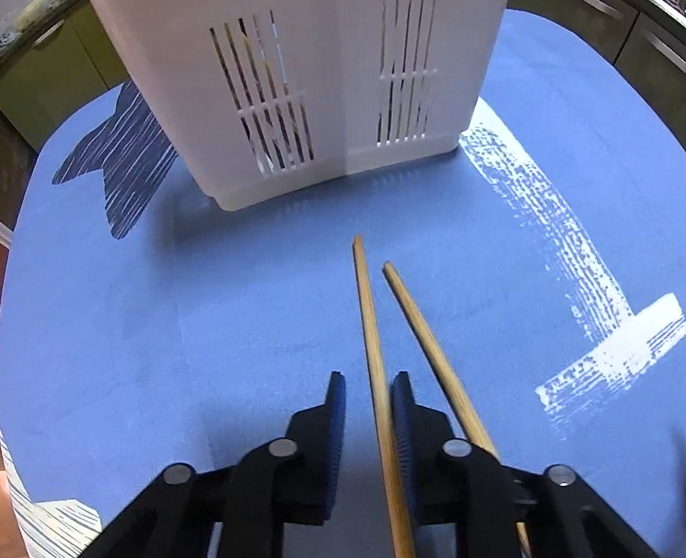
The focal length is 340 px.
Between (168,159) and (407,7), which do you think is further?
(168,159)

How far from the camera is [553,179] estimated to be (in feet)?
0.532

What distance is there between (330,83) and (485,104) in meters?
0.131

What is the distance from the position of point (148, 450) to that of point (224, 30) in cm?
16.4

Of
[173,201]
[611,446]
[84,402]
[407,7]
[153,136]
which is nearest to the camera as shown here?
[407,7]

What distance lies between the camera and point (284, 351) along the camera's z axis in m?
0.136

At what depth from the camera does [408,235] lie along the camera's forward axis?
6.00 inches

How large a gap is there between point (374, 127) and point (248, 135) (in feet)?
0.175

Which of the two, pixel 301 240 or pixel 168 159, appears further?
pixel 168 159

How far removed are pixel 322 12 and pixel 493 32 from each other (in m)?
0.069

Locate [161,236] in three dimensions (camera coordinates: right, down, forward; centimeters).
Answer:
(-9.7, -2.4, 16.4)

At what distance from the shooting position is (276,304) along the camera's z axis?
0.472 ft

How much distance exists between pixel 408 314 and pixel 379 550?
0.322 feet

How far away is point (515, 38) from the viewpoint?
230 millimetres

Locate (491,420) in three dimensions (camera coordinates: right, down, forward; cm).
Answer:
(5.9, 5.6, 11.8)

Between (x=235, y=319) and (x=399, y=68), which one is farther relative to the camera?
(x=235, y=319)

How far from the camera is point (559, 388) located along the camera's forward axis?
12.0 cm

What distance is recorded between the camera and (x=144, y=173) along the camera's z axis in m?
0.184

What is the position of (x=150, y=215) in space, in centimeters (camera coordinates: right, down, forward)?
(-10.9, -3.7, 17.0)

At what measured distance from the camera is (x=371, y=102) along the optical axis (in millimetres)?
124

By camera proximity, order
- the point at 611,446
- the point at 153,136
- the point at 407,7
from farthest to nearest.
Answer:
the point at 153,136, the point at 611,446, the point at 407,7

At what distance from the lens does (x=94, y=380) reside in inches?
5.33

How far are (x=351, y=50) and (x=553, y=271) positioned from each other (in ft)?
0.427
